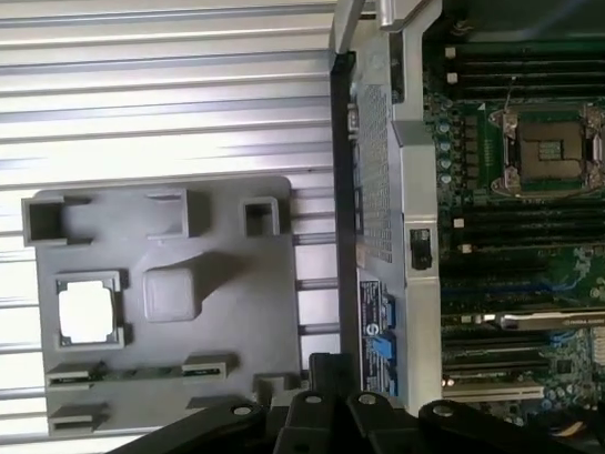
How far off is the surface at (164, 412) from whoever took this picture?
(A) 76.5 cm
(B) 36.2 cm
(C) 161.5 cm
B

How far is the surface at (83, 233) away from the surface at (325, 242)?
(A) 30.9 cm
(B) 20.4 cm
B

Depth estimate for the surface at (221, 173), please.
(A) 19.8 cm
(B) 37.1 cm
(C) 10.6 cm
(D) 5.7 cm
B

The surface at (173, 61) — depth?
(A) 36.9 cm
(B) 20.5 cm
A

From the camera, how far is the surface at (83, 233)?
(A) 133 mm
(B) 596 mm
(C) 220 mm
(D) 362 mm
D

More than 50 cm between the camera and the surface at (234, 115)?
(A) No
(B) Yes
A

